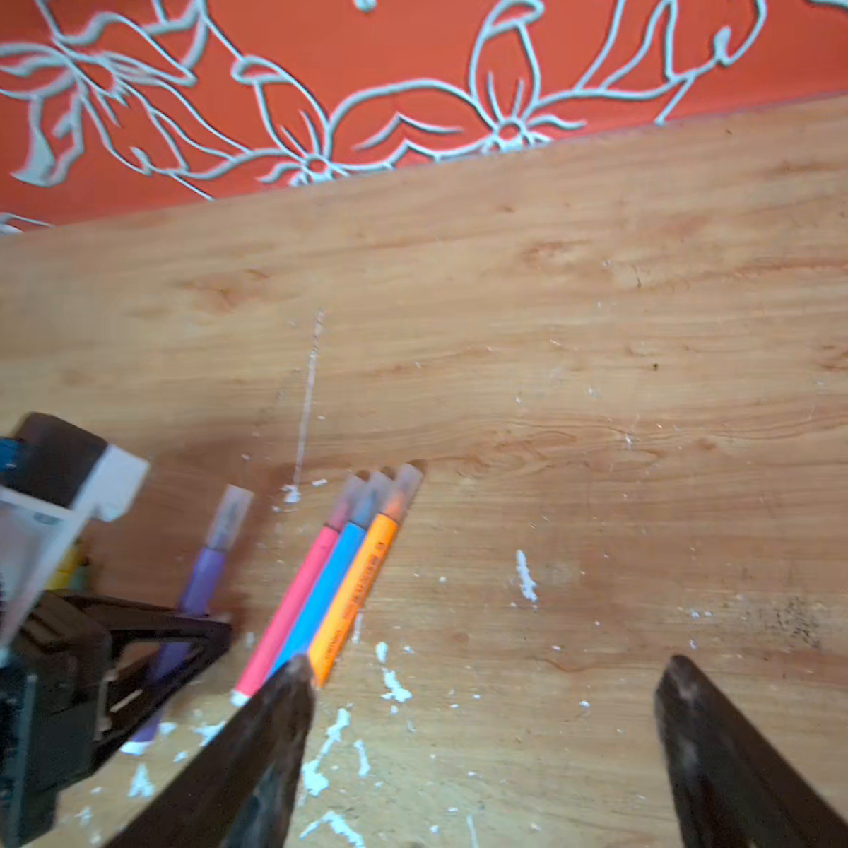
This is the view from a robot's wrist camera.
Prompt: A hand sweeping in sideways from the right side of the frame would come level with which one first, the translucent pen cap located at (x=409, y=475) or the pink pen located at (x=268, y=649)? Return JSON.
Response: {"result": "the translucent pen cap"}

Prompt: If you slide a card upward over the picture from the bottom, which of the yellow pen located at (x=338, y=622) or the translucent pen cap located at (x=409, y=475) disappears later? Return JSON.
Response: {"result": "the translucent pen cap"}

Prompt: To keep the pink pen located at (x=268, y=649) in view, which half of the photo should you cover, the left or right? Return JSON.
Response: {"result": "right"}

